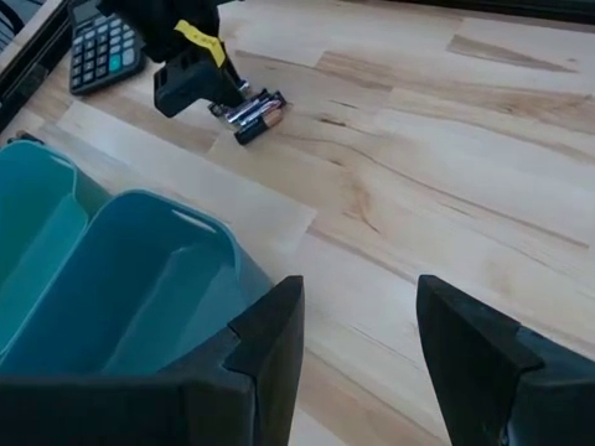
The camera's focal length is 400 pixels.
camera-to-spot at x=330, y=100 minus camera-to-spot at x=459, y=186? roughly 3.5 inches
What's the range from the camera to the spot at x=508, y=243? roughly 10.3 inches
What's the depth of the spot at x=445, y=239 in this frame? roughly 11.1 inches
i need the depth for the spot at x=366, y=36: roughly 15.7 inches
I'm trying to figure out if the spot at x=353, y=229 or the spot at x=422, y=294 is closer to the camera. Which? the spot at x=422, y=294
